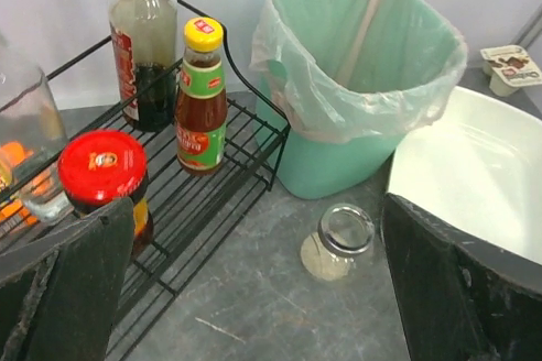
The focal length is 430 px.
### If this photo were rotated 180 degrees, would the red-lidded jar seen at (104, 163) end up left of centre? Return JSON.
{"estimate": "no"}

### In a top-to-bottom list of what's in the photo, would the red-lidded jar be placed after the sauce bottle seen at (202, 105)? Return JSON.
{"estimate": "yes"}

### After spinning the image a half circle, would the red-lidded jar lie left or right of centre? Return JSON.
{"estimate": "right"}

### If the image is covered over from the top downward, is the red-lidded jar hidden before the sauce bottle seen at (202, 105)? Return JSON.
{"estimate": "no"}

